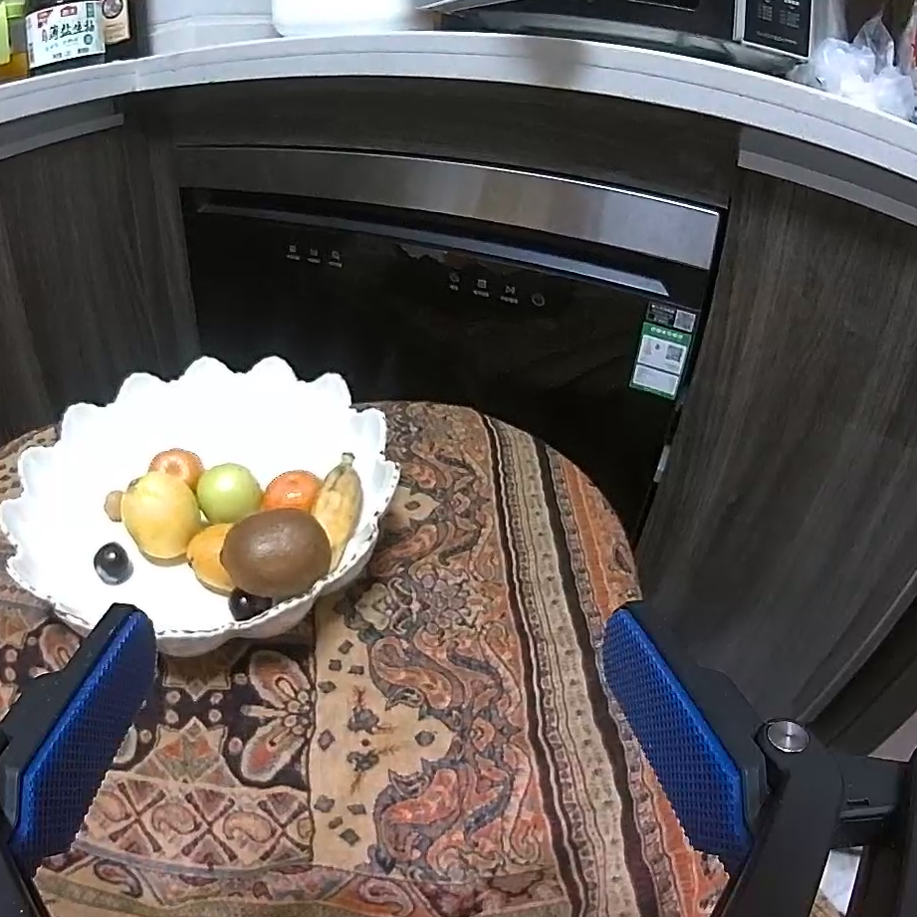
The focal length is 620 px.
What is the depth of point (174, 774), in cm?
29.0
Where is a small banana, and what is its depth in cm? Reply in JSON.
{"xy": [339, 503], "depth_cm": 40.6}
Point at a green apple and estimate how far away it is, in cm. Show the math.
Pixel: (228, 489)
Endpoints: (199, 506), (255, 479)
Size in pixels = √((255 − 199)² + (506 − 479)²) = 62 px
True size ≈ 4.4 cm
Distance = focal length × true size ÷ size in pixels = 620 × 4.4 ÷ 62 = 44.0 cm
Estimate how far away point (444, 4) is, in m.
0.529
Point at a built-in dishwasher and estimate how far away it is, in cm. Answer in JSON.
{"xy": [549, 305], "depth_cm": 53.0}
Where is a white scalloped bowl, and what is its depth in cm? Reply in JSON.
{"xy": [267, 421], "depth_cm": 51.0}
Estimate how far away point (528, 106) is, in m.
0.440
